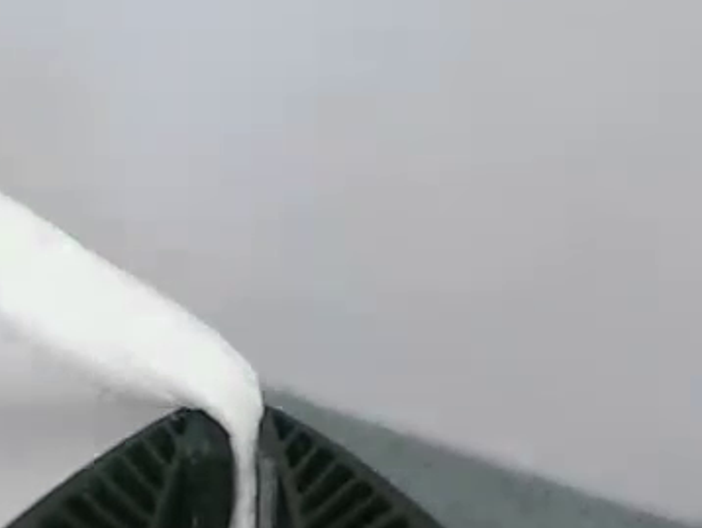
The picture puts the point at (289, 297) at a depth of 574 mm.
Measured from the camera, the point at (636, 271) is 563 mm away.
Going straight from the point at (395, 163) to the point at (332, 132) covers 42 mm.
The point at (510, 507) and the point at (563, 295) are 159 mm apart.
